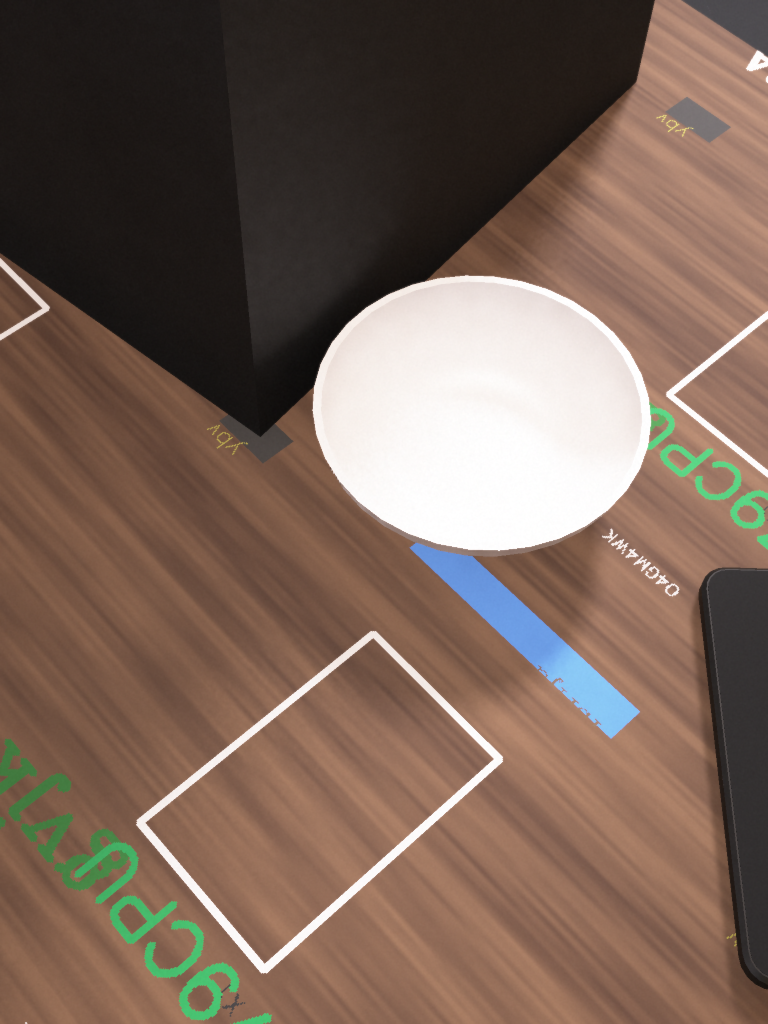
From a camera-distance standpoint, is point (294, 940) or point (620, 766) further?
point (620, 766)

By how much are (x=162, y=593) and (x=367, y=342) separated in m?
0.123

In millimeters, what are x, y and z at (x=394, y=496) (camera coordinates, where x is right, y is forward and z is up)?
(4, 505, 6)

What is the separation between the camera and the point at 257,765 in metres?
0.457

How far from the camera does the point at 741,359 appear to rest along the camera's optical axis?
551mm

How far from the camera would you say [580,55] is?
0.566 meters

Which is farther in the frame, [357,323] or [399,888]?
[357,323]

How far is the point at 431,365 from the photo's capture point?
1.760 ft

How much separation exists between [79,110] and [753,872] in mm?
325

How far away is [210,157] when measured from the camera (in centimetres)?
41.2

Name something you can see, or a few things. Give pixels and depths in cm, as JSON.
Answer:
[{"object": "bowl", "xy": [481, 415], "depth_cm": 52.9}]

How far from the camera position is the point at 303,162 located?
437 mm

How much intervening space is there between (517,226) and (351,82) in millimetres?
168

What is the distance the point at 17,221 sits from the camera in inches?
21.18

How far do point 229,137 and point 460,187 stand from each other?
0.165 meters

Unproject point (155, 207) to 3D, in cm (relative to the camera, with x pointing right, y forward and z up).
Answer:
(-7.6, 45.6, 10.1)

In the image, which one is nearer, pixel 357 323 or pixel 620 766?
pixel 620 766

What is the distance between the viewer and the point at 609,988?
16.60 inches
